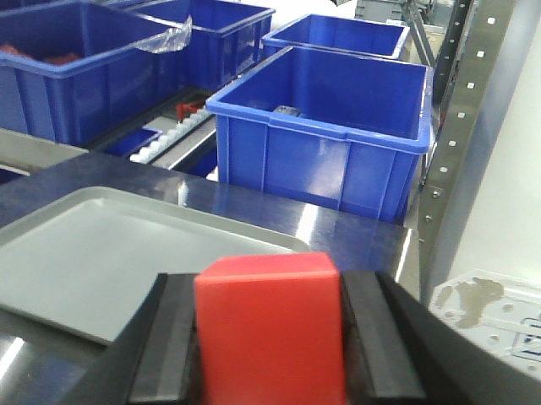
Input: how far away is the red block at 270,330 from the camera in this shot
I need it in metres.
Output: 0.095 metres
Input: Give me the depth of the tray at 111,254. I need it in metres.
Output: 0.530 metres
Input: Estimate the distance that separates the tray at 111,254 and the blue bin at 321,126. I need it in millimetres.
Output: 357 millimetres
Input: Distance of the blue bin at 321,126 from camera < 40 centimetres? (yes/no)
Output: no
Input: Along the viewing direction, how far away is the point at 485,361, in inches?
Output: 2.9 inches
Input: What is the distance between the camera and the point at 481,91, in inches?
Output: 27.8 inches
